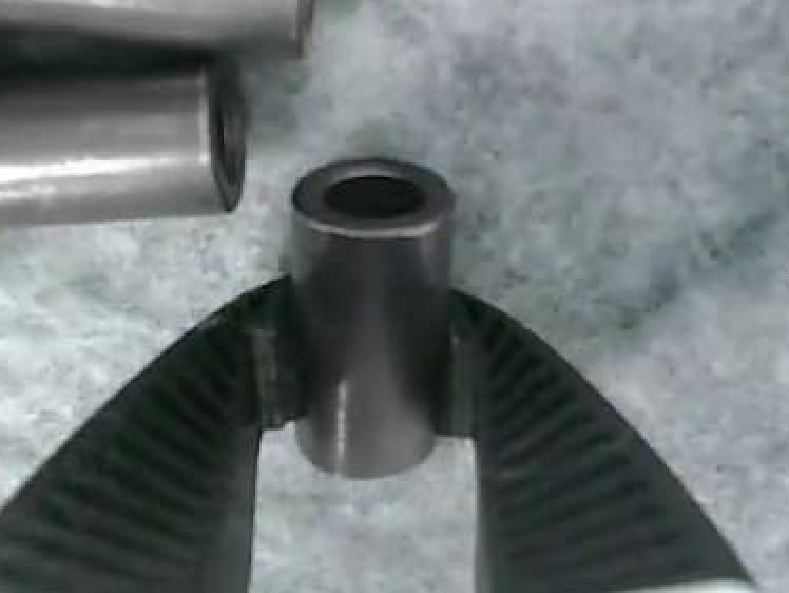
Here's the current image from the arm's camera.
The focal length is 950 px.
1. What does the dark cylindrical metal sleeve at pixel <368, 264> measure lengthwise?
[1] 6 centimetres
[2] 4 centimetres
[2] 4 centimetres
